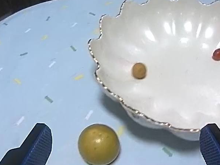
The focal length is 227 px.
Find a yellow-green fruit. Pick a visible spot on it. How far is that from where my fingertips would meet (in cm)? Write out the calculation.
Where the fingertips would meet: pixel (124, 125), depth: about 13.1 cm
Yellow-green fruit: pixel (98, 144), depth: about 23.1 cm
Forward = object depth - fingertip depth = 23.1 - 13.1 = 10.0 cm
Right of the fingertips: about -2.8 cm
Down from the fingertips: about 4.9 cm
Straight-line distance = sqrt(forward^2 + right^2 + down^2) = sqrt(10.0^2 + (-2.8)^2 + 4.9^2) = 11.5 cm
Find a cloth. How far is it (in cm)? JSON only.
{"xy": [24, 81], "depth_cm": 33.7}
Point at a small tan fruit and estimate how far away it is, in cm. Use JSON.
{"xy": [139, 70], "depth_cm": 32.9}
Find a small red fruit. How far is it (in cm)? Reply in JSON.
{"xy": [218, 54], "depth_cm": 36.2}
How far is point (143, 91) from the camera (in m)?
0.323
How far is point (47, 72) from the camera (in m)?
0.352
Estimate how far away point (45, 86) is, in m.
0.332
